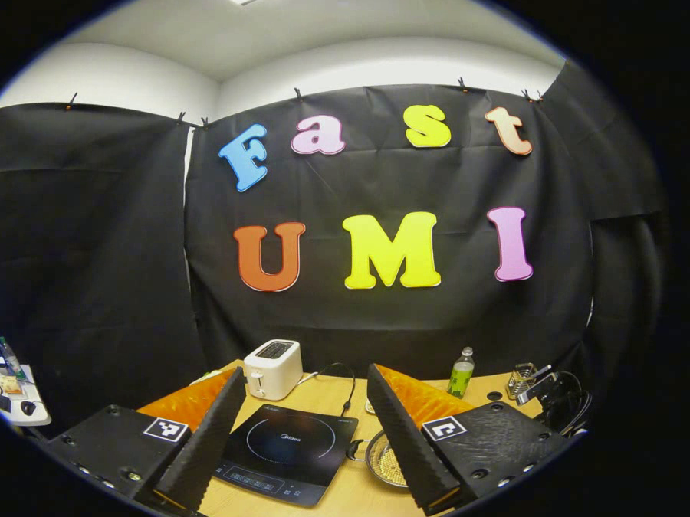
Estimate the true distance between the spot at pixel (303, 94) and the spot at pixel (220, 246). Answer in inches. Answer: I'd say 39.1 in.
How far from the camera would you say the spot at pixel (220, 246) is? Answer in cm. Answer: Its depth is about 96.1 cm.
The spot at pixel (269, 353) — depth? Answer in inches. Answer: It's about 25.5 in away.
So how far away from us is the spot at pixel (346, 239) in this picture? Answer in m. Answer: It's 0.860 m away.
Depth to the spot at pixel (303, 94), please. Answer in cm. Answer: I'd say 101.1 cm.
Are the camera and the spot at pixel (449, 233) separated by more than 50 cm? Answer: Yes.
